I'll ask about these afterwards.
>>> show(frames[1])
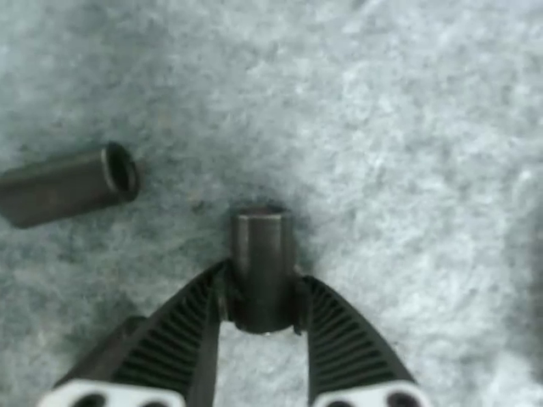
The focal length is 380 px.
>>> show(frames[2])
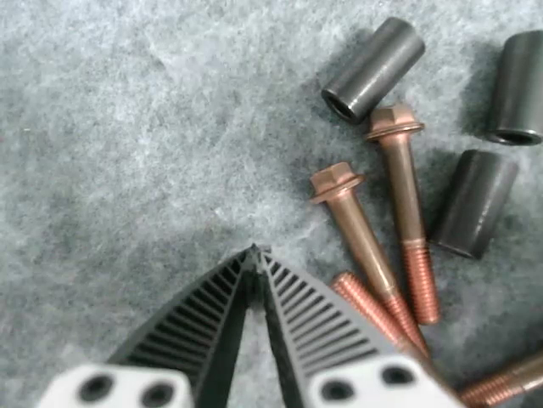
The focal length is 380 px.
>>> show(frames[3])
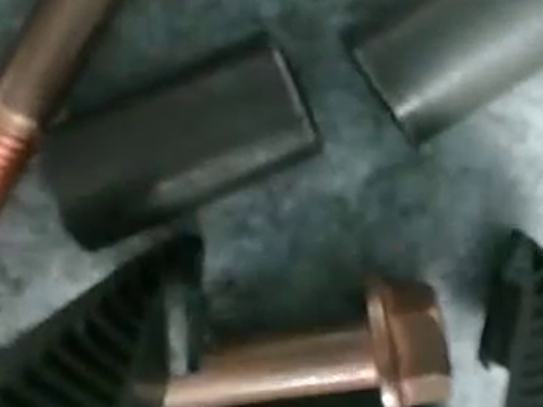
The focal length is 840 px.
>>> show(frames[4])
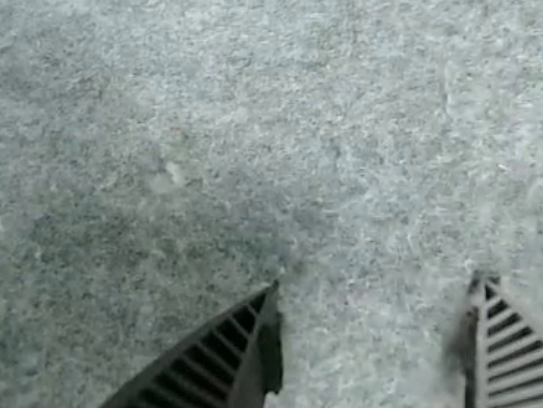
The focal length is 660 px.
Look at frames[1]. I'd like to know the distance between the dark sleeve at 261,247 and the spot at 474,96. Around 7.2 cm.
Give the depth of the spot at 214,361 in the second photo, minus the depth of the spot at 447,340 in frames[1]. -3.3 cm.
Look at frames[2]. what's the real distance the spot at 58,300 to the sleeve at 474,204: Around 15.0 cm.
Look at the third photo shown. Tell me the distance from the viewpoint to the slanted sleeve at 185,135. Around 10.1 cm.
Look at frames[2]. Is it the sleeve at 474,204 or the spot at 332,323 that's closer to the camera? The spot at 332,323.
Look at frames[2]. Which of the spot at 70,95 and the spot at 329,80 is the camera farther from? The spot at 70,95.
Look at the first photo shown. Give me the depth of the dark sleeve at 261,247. Around 10.2 cm.
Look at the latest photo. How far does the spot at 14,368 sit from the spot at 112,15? Around 12.0 cm.
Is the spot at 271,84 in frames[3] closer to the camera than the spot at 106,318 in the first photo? Yep.
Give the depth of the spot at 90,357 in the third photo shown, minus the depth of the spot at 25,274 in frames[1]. -2.4 cm.
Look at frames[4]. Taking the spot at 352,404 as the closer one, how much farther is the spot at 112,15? Around 5.9 cm.
